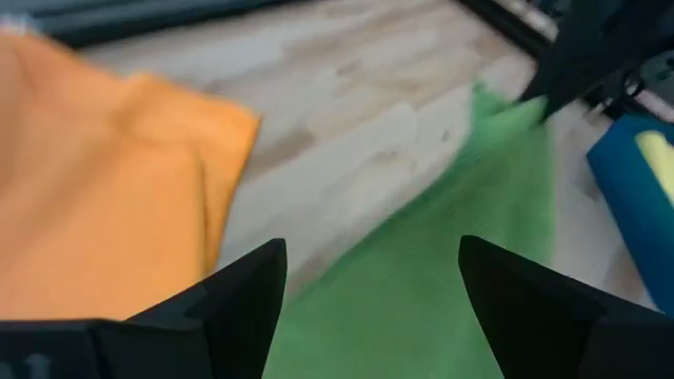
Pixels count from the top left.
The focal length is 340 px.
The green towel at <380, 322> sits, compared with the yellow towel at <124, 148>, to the right in the photo.
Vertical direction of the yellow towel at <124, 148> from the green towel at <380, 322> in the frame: up
